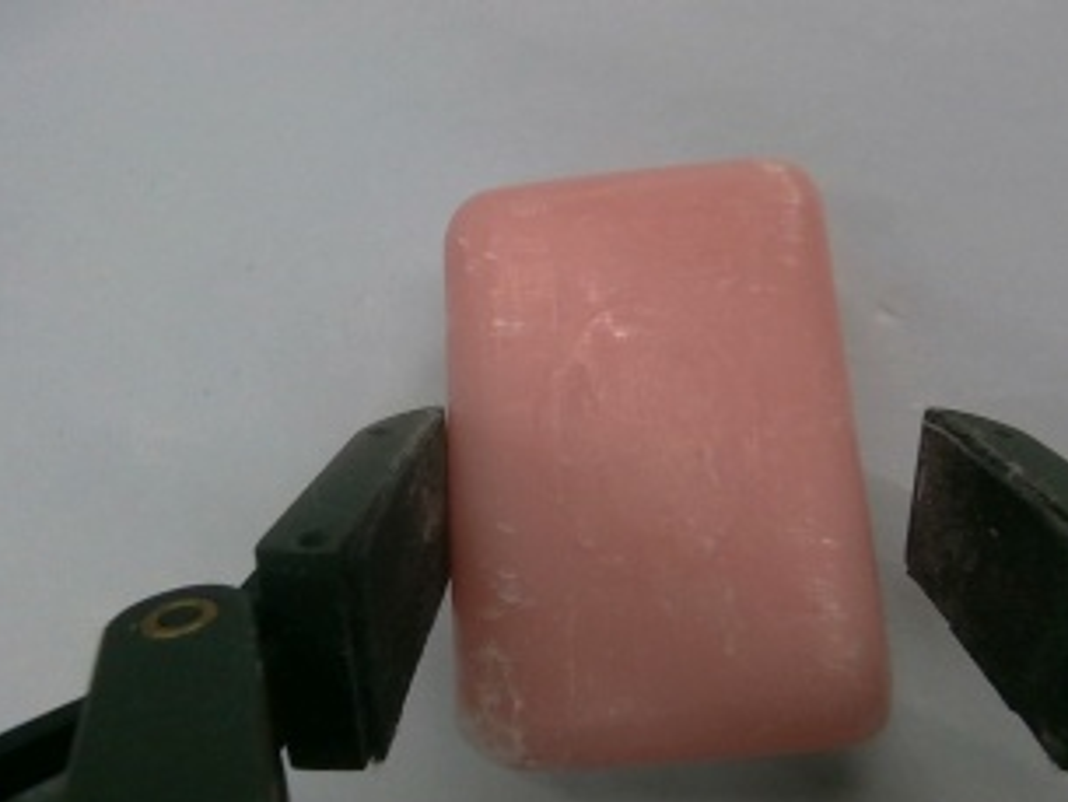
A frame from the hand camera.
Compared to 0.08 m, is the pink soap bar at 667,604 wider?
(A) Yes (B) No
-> (B)
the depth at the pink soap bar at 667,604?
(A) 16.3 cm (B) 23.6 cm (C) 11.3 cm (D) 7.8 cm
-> (D)
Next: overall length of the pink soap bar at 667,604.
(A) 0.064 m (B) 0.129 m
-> (A)
